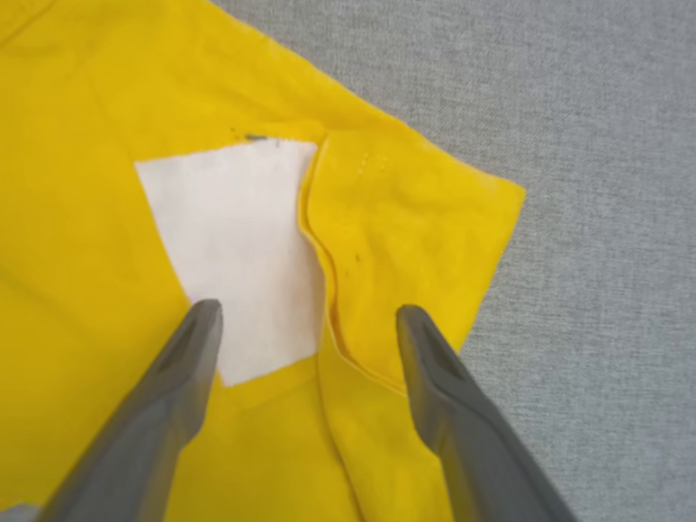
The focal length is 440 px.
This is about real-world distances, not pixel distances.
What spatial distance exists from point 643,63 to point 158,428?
19.7cm

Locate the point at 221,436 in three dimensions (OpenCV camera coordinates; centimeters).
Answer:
(-3.4, 4.8, 11.7)

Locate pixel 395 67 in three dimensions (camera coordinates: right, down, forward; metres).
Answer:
(0.015, -0.062, 0.148)

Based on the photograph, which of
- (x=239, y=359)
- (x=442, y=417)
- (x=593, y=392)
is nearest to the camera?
(x=442, y=417)

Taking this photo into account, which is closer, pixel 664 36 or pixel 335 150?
pixel 335 150

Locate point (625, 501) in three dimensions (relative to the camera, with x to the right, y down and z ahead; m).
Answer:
(0.096, 0.083, 0.160)

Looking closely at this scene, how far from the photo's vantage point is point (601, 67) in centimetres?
16.6

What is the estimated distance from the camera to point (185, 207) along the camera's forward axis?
114 millimetres

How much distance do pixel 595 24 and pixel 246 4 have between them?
4.85 inches

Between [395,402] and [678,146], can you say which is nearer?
[395,402]

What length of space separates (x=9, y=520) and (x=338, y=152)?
5.83 inches

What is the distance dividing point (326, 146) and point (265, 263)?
3.7 centimetres

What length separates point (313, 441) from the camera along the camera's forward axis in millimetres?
127

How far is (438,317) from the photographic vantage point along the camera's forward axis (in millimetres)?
129

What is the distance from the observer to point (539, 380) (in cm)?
15.1

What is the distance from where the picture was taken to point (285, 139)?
0.124m

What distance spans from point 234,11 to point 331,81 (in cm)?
4.2

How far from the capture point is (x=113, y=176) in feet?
0.344

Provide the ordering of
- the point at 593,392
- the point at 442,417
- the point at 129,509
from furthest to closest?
the point at 593,392 → the point at 442,417 → the point at 129,509

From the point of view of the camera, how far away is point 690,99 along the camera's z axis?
0.175 metres

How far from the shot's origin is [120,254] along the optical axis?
0.106 metres

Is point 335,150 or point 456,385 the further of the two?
point 335,150

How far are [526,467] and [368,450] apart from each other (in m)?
0.066
